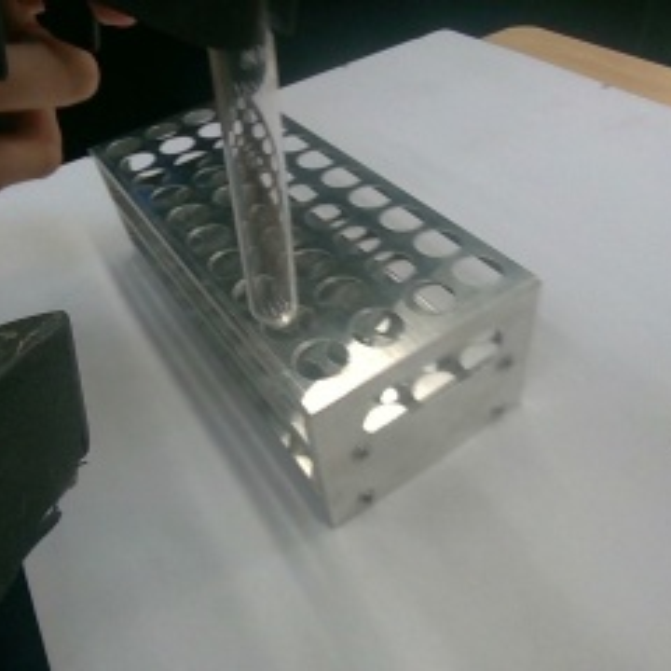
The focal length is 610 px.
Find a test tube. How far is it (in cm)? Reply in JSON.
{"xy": [244, 65], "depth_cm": 13.0}
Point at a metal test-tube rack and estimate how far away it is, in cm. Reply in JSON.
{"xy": [373, 384], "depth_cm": 20.1}
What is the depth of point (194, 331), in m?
0.33
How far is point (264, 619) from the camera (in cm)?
21.8
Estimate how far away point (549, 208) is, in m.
0.38
